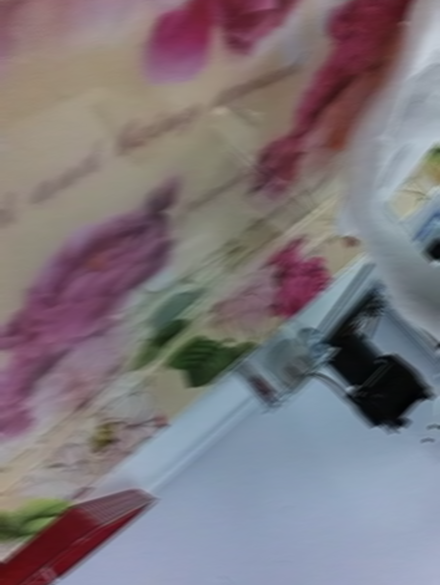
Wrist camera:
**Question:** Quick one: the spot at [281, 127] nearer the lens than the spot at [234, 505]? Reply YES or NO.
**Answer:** YES

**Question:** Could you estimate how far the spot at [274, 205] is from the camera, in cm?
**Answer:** ~9.6cm

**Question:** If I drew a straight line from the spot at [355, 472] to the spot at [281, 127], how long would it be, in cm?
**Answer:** ~70.4cm

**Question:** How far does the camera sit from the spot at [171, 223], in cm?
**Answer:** ~7.0cm

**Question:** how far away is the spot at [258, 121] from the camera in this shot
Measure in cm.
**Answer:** ~6.4cm

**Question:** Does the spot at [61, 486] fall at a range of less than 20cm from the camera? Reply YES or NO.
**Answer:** YES

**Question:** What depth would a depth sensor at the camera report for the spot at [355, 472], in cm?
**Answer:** ~65.3cm

